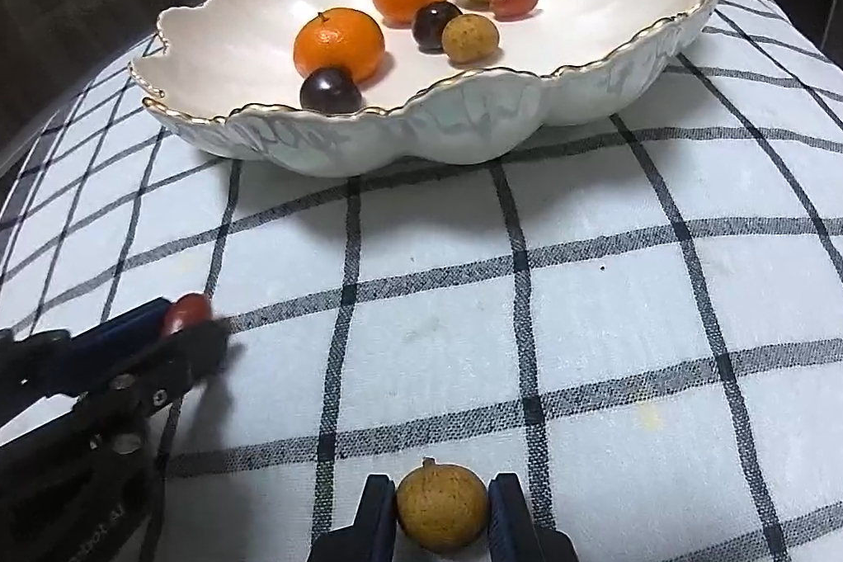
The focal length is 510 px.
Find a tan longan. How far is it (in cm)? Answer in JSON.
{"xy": [442, 504], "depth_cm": 10.4}
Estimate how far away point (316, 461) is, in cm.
14.7
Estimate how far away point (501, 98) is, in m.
0.126
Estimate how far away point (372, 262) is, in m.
0.180
